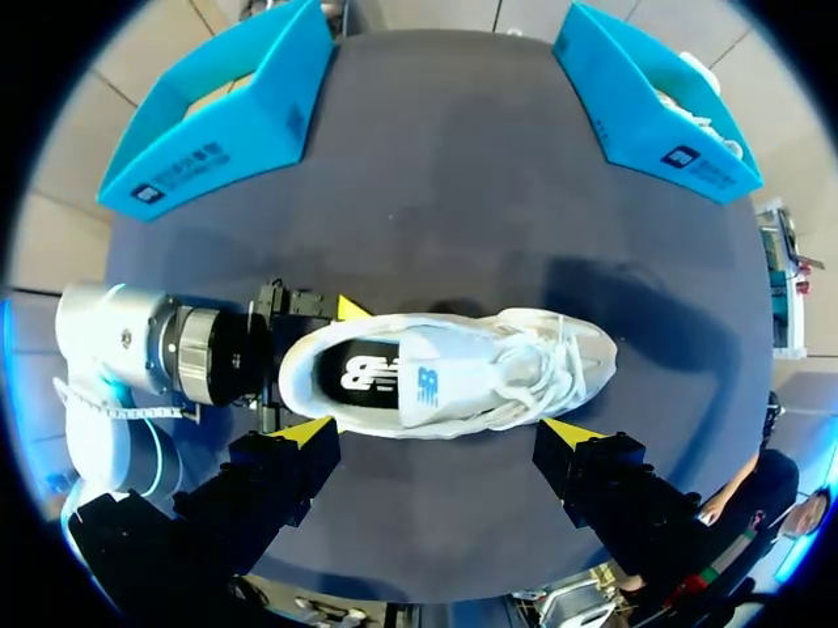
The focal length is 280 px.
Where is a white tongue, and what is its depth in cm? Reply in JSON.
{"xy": [449, 378], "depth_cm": 17.1}
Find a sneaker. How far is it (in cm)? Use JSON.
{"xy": [504, 353], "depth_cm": 18.0}
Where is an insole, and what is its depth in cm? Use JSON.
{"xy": [359, 369], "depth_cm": 22.5}
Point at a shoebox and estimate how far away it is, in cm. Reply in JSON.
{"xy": [252, 136], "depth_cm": 19.6}
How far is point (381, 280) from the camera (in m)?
0.269
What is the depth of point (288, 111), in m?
0.209
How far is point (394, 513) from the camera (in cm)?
26.1
